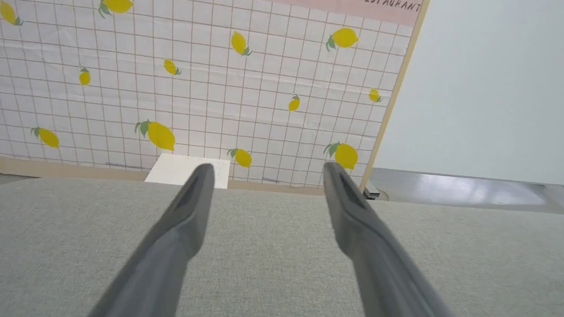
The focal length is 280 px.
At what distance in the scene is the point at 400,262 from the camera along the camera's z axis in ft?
0.251

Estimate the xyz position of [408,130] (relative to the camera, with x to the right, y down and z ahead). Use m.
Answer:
(0.496, -0.114, 1.142)

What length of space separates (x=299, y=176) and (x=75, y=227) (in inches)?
29.13

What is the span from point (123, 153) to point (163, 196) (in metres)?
0.609

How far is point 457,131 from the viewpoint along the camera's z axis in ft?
3.857

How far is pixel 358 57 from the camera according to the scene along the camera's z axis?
799 mm

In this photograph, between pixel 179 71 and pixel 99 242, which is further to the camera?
pixel 179 71

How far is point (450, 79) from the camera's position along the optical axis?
106.3 centimetres

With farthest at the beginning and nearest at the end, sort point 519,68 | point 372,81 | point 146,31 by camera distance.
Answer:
point 519,68, point 372,81, point 146,31

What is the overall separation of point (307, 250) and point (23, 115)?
3.087ft

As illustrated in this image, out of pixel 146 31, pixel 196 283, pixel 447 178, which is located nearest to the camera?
pixel 196 283

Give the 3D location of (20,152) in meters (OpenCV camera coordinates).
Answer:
(-0.835, -0.017, 0.802)

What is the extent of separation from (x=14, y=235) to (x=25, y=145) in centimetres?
77.2

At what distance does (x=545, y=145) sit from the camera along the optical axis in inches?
50.21

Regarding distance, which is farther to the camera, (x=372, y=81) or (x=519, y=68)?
(x=519, y=68)

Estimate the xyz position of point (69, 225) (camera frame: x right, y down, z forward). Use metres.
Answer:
(-0.225, 0.072, 0.275)

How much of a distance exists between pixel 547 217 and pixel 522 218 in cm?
6.4

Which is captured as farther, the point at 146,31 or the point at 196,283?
the point at 146,31

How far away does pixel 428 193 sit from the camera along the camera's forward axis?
4.022ft

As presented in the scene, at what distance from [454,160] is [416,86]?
16.18 inches

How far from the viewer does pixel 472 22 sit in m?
0.974

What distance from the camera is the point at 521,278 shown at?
1.047ft

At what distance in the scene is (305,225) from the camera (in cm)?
34.6
